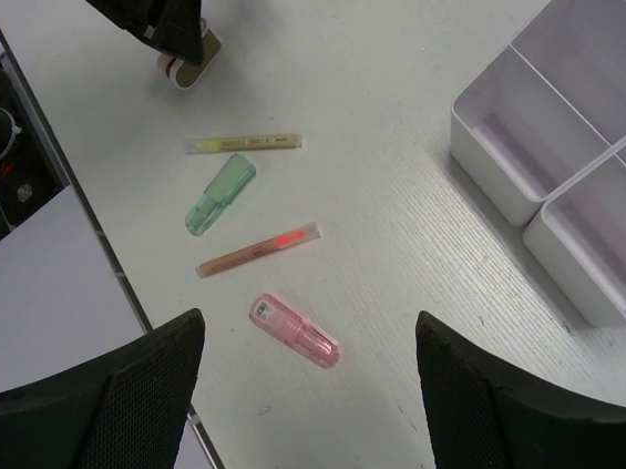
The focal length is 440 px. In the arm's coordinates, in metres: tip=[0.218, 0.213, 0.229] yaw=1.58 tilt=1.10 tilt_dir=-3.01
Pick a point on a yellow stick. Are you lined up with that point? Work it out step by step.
Yellow stick: at (244, 143)
Spot straight below the gripper: (381, 344)
Gap right in the image ≈ -0.123 m
Gap up in the image ≈ 0.185 m
Image right, in the arm's axes = (cos(yaw), sin(yaw)) = (cos(1.58), sin(1.58)) = (-0.009, 1.000)
Image up, in the arm's axes = (-sin(yaw), cos(yaw)) = (-1.000, -0.009)
Move = gap right × image right + gap up × image up = -0.123 × (-0.009, 1.000) + 0.185 × (-1.000, -0.009) = (-0.184, -0.125) m
New position = tip + move = (0.218, 0.213) + (-0.184, -0.125) = (0.034, 0.088) m
Distance to move = √((-0.184)² + (-0.125)²) = 0.222 m
Lined up (within 0.02 m)? 0.222 ≥ 0.02, so no
